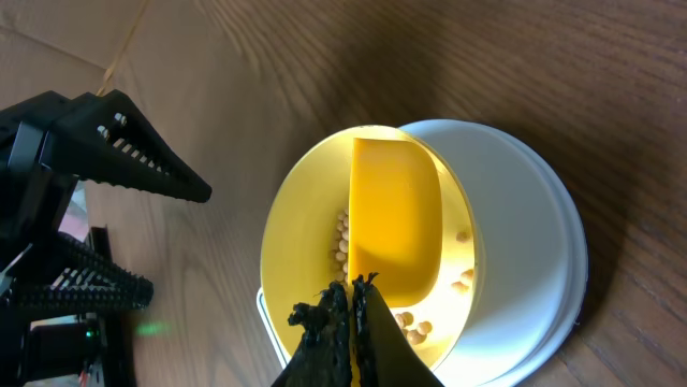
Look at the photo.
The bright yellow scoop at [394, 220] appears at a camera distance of 0.11 m.
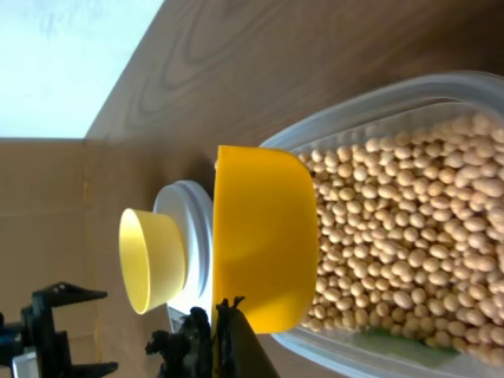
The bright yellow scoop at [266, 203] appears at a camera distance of 0.12 m.
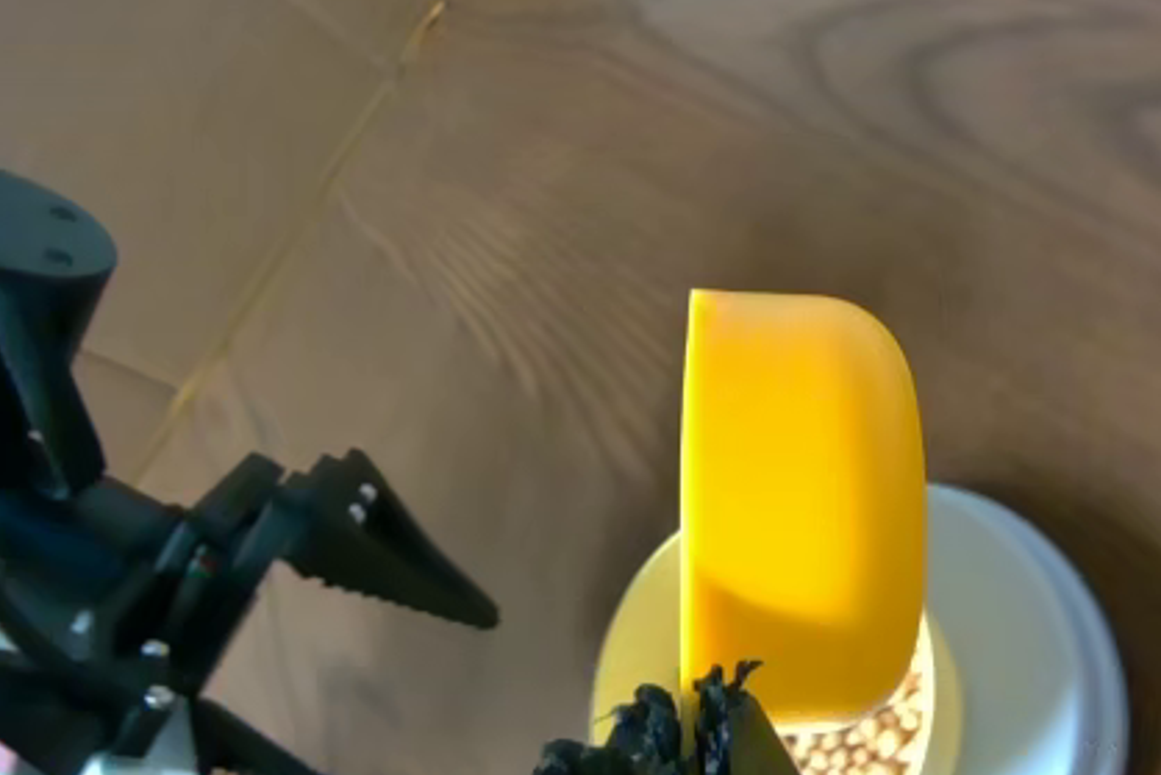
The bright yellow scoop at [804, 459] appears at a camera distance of 0.12 m.
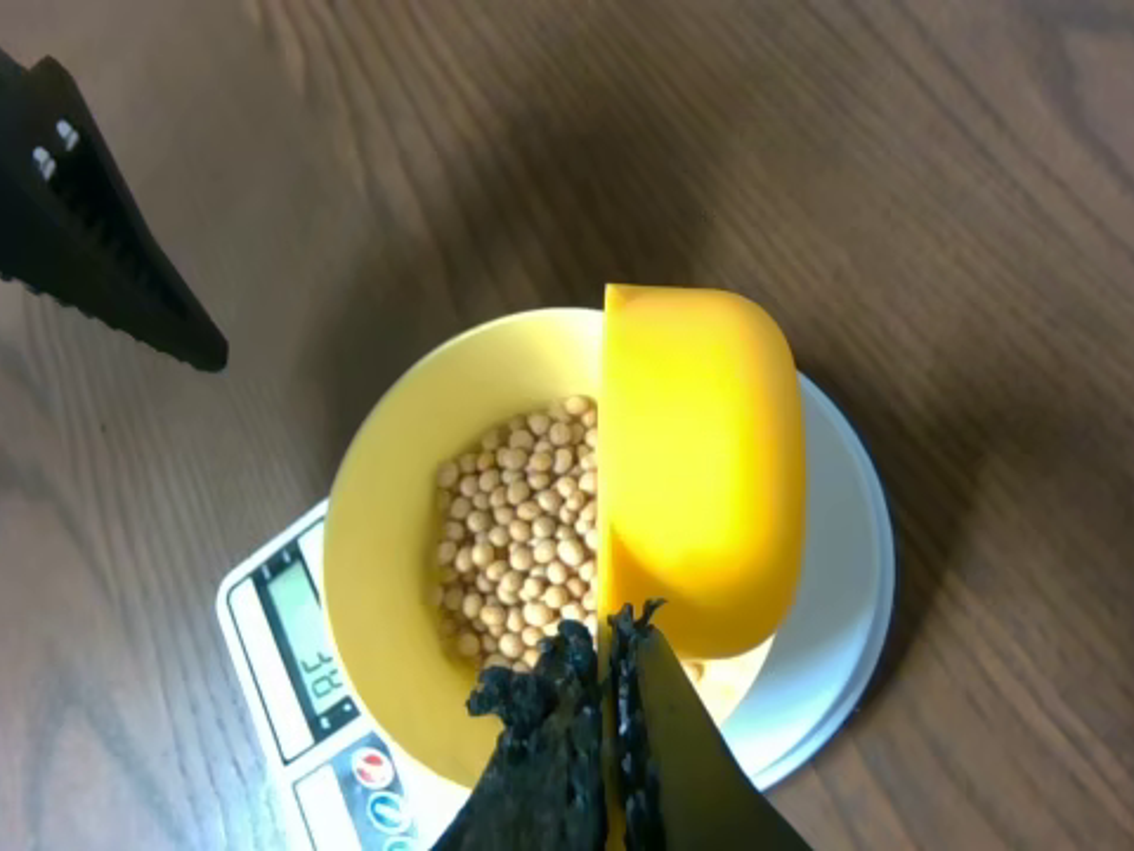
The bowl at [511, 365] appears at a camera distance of 0.21 m.
